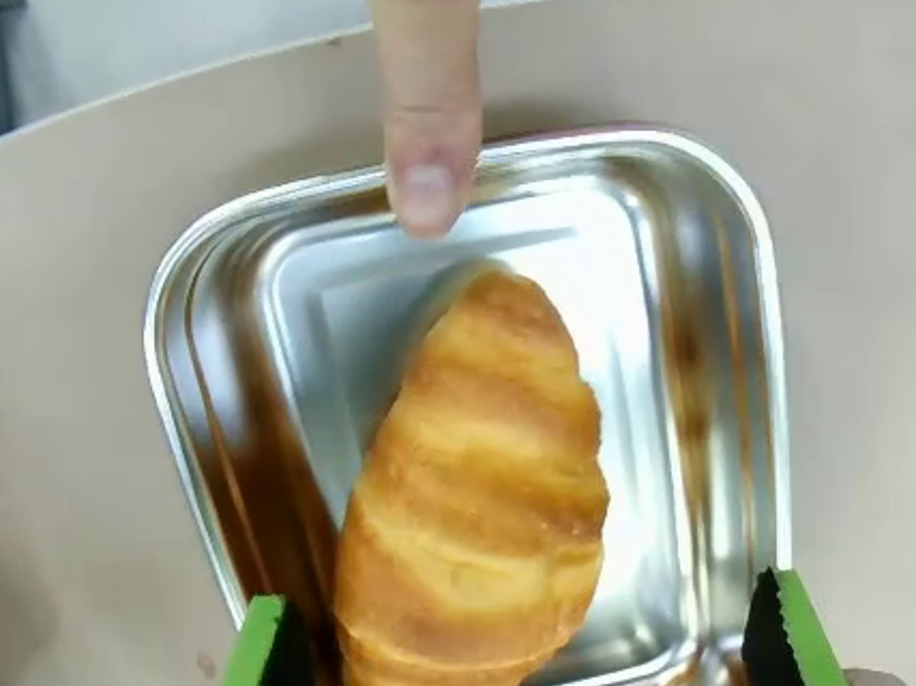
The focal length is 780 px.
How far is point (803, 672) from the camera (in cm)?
10.5
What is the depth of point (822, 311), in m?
0.208
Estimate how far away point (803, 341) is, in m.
0.210
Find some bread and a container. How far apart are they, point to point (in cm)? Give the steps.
Bread: at (468, 504), depth ≈ 17.4 cm
Container: at (715, 258), depth ≈ 16.6 cm
Gap across the image ≈ 7.8 cm
Depth gap = 17.4 - 16.6 = 0.8 cm
Straight-line distance = sqrt(gap across the image^2 + depth gap^2) = sqrt(7.8^2 + 0.8^2) = 7.8 cm
